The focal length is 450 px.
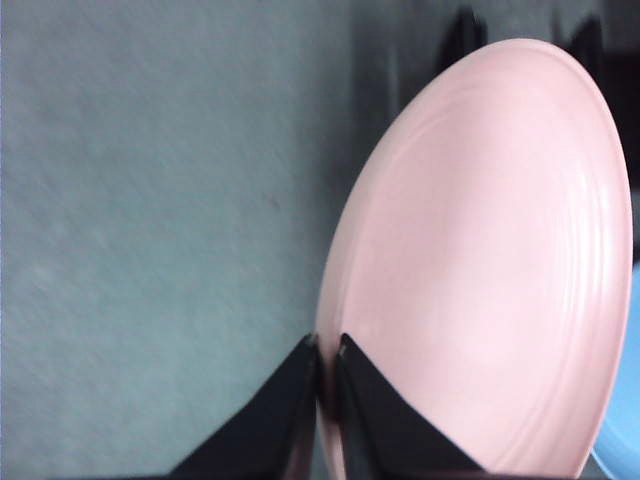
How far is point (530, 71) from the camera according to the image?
0.188 m

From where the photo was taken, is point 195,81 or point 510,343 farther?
point 195,81

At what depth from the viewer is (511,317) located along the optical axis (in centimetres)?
21.7

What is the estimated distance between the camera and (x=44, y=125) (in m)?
0.388

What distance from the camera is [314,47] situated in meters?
0.385

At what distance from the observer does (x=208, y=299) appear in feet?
1.213

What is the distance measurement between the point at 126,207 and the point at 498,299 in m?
0.302

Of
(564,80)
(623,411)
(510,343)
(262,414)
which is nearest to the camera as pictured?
(262,414)

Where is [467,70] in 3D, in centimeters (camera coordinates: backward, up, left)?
(-17.5, 6.5, -5.3)

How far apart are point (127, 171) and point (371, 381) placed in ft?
1.142

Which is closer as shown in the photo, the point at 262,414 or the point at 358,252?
the point at 262,414

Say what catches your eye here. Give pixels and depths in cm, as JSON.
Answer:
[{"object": "pink plate", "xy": [480, 271], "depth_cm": 20.5}]

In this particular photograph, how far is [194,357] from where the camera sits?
0.366 meters

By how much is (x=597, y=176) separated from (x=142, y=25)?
370mm

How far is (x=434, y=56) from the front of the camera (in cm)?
38.1

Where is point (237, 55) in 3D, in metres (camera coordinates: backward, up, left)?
(-0.387, 0.157, 0.077)

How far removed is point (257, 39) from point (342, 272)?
32.0cm

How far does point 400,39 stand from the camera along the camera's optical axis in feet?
1.258
